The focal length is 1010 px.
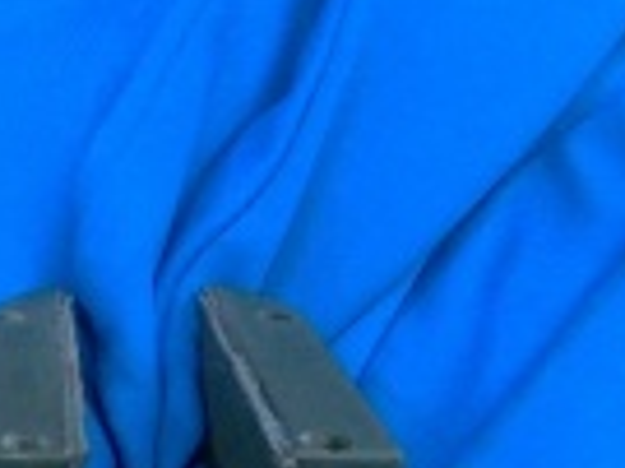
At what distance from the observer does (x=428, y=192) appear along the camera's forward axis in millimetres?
116

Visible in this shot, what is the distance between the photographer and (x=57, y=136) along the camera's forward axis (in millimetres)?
118

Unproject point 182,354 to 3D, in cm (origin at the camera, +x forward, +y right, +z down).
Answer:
(9.9, -1.3, 1.2)

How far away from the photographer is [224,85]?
0.126 m

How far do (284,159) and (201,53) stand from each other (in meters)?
0.020

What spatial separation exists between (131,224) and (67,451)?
3.8 centimetres

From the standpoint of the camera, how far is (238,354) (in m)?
0.089

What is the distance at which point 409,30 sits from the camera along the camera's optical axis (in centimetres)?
13.3

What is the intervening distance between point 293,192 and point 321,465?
4.6 centimetres

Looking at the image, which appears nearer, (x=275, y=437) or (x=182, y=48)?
(x=275, y=437)

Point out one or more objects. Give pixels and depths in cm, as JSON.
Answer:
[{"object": "blue garment", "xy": [358, 57], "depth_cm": 13.0}]

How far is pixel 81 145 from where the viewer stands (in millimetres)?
117

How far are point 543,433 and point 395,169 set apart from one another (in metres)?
0.034

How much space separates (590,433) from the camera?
0.332ft

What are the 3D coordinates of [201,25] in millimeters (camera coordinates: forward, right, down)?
(130, -14, -26)

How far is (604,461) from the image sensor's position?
0.100 metres

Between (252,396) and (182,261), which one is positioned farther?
(182,261)
